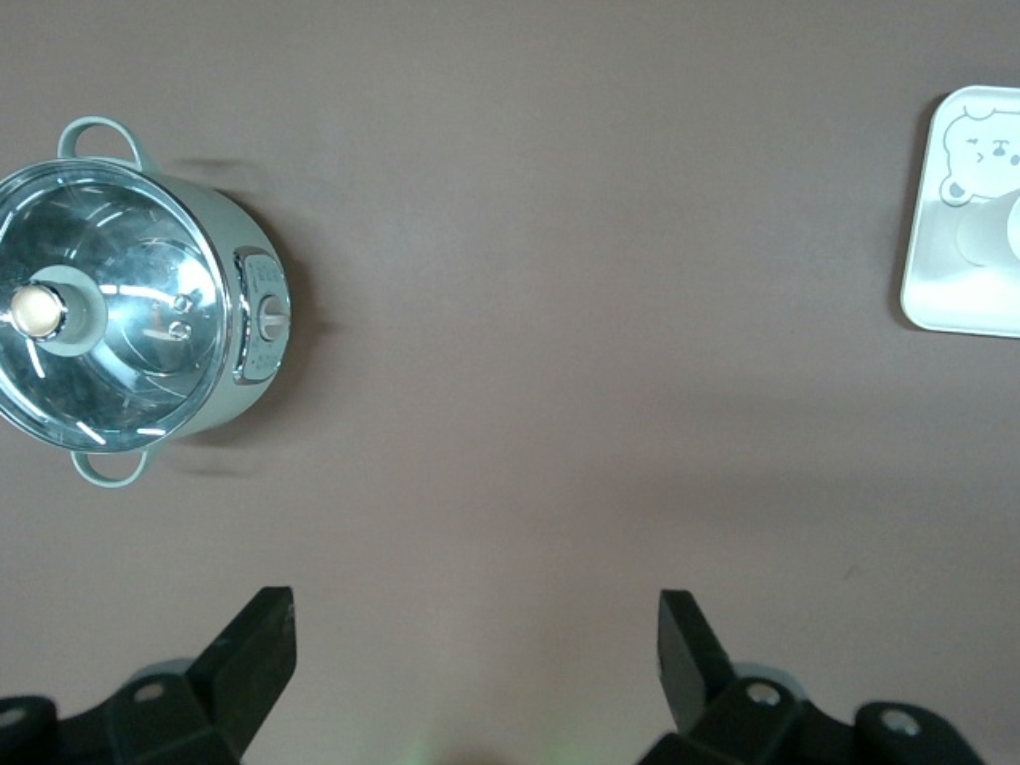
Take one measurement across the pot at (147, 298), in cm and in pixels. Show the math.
Physical size ≈ 26.2 cm
Opposite edges: (24, 431), (206, 188)
Apparent size = √((206 − 24)² + (431 − 188)²) = 304 px
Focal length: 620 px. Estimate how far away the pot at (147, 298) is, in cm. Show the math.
Depth = focal length × physical size / apparent size = 620 × 26.2 / 304 = 53.4 cm
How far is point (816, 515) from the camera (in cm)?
62.7
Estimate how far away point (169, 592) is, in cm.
68.2
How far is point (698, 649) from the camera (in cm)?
12.1
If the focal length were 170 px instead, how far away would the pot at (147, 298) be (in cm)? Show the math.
Depth = focal length × physical size / apparent size = 170 × 26.2 / 304 = 14.7 cm
